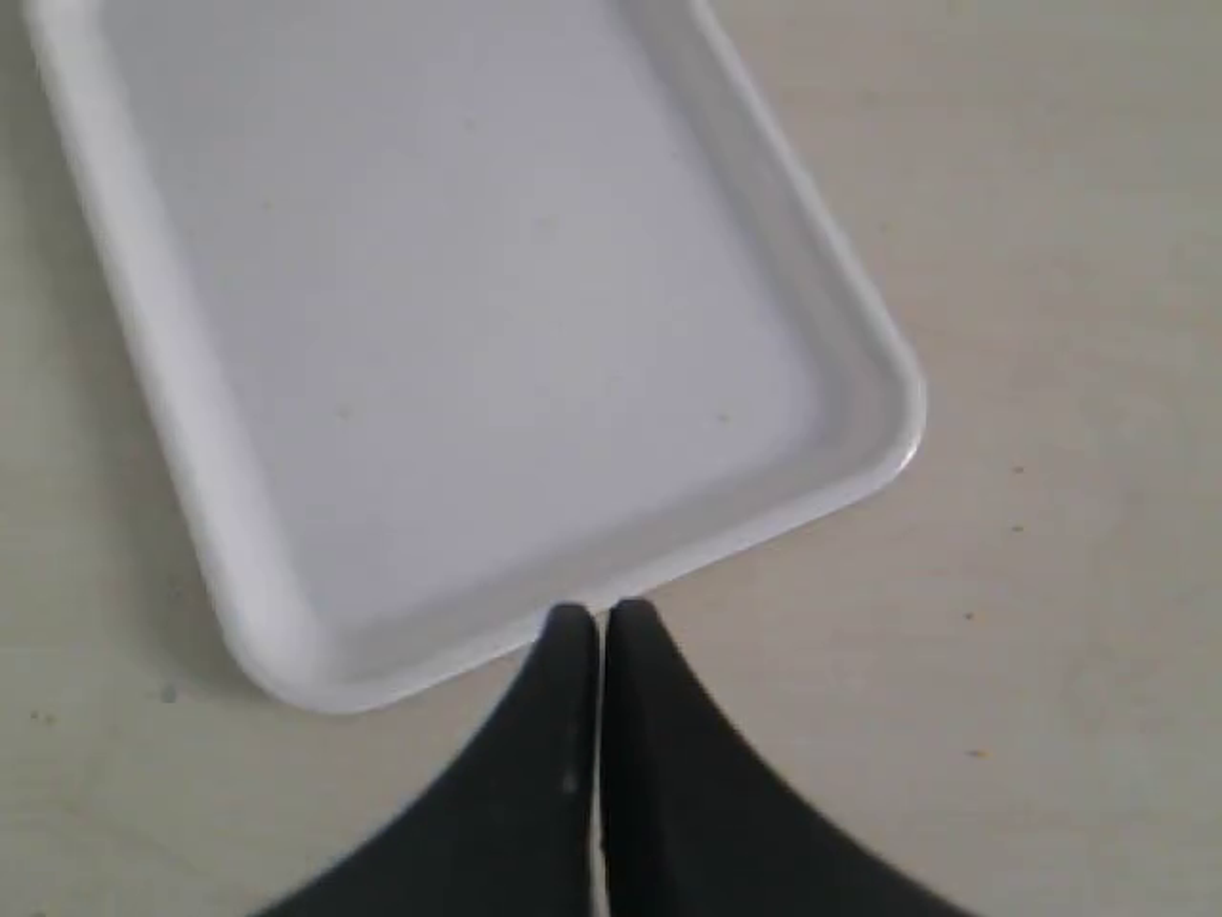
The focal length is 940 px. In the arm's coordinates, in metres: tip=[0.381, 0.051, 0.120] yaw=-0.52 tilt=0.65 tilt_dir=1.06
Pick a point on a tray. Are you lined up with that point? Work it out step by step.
Tray: at (506, 325)
Where the gripper would land if lowered straight down: (592, 686)
Offset right in the image ≈ -0.027 m
Offset up in the image ≈ 0.101 m
Image right, in the arm's axes = (cos(yaw), sin(yaw)) = (cos(-0.52), sin(-0.52)) = (0.868, -0.497)
Image up, in the arm's axes = (-sin(yaw), cos(yaw)) = (0.497, 0.868)
Move = offset right × image right + offset up × image up = -0.027 × (0.868, -0.497) + 0.101 × (0.497, 0.868) = (0.027, 0.101) m
Goal = tip + move = (0.381, 0.051) + (0.027, 0.101) = (0.408, 0.152) m
Distance to move = √(0.027² + 0.101²) = 0.105 m
Lined up (within 0.02 m)? 0.105 ≥ 0.02, so no
